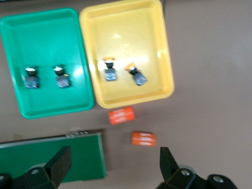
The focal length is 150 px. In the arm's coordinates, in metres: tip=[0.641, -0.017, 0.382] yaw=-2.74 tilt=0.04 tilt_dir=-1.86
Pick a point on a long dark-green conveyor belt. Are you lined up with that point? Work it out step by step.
Long dark-green conveyor belt: at (84, 157)
Where the gripper would land: (120, 103)
Gap right in the picture ≈ -0.118 m
Gap up in the picture ≈ -0.170 m
Picture right, in the arm's axes = (cos(yaw), sin(yaw)) = (cos(-2.74), sin(-2.74)) = (-0.920, -0.391)
Picture up, in the arm's axes = (-sin(yaw), cos(yaw)) = (0.391, -0.920)
Move = gap right · picture right + gap up · picture up = -0.118 · (-0.920, -0.391) + (-0.170) · (0.391, -0.920) = (0.042, 0.203) m
Target = tip + move = (0.641, -0.017) + (0.042, 0.203) = (0.683, 0.186) m
Distance to move = √(0.042² + 0.203²) = 0.207 m
Lined up (within 0.02 m)? 0.207 ≥ 0.02, so no
